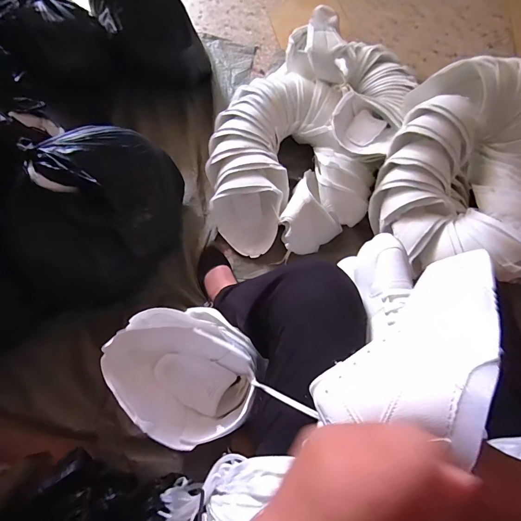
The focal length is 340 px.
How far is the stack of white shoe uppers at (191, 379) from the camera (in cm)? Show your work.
Opposite edges: (100, 361), (264, 361)
Real span ≈ 25.6 cm
Span in pixels = 264 - 100 = 164 px
Depth = focal length * real span / span in pixels = 340 * 25.6 / 164 = 53.1 cm
